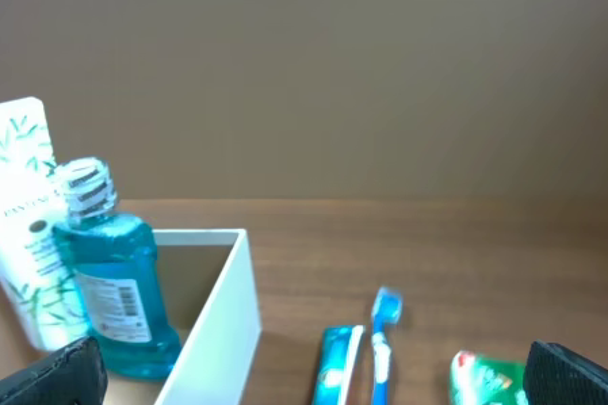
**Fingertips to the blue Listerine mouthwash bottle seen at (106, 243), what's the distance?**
0.241m

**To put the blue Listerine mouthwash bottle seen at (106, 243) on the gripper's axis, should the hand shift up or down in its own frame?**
down

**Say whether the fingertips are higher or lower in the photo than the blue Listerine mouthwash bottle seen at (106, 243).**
lower

